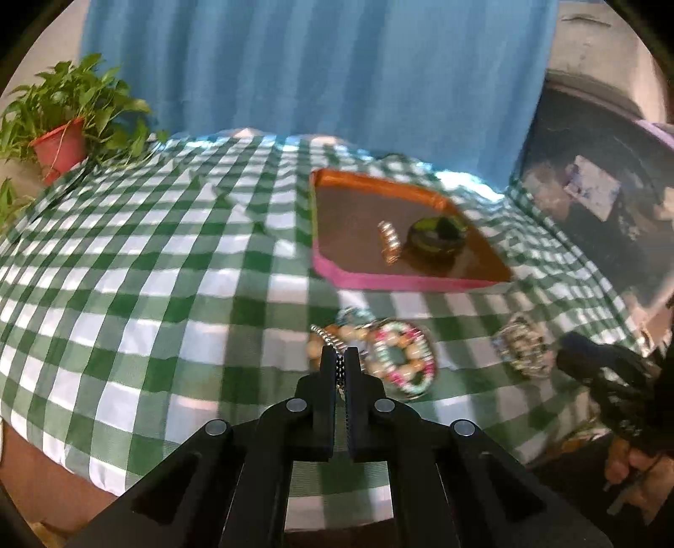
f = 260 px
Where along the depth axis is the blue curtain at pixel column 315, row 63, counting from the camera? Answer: 16.3 in
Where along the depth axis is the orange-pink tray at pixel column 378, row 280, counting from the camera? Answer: 9.0 in
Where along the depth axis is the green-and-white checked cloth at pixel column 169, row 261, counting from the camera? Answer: 8.1 in
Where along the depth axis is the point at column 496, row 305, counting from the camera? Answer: 9.9 in
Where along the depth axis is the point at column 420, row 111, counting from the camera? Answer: 18.5 in
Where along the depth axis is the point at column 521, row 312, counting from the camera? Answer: 10.0 in
